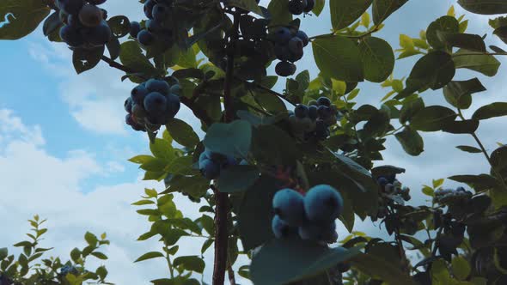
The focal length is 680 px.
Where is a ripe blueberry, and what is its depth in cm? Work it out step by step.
Pixel: (323, 203)
Edges: (304, 205), (342, 202)
Size in the image = sqrt((342 - 304)^2 + (205 - 202)^2) = 38 px
True size ≈ 1.6 cm
Depth = focal length * true size / size in the image = 680 * 1.6 / 38 = 28.6 cm
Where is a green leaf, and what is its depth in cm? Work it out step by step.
Pixel: (257, 213)
Edges: (249, 249), (265, 176)
Size in the image = sqrt((265 - 249)^2 + (249 - 176)^2) = 75 px
True size ≈ 3.5 cm
Depth = focal length * true size / size in the image = 680 * 3.5 / 75 = 31.7 cm
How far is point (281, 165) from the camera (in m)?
0.311
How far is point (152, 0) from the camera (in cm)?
44.5
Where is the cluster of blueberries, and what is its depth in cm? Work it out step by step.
Pixel: (307, 214)
Edges: (273, 217), (341, 211)
Size in the image = sqrt((341 - 273)^2 + (217 - 211)^2) = 68 px
True size ≈ 2.8 cm
Depth = focal length * true size / size in the image = 680 * 2.8 / 68 = 28.0 cm
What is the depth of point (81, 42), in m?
0.435
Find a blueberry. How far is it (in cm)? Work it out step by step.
Pixel: (319, 232)
Edges: (298, 231), (337, 234)
Size in the image = sqrt((337 - 298)^2 + (234 - 231)^2) = 39 px
True size ≈ 1.6 cm
Depth = focal length * true size / size in the image = 680 * 1.6 / 39 = 27.9 cm
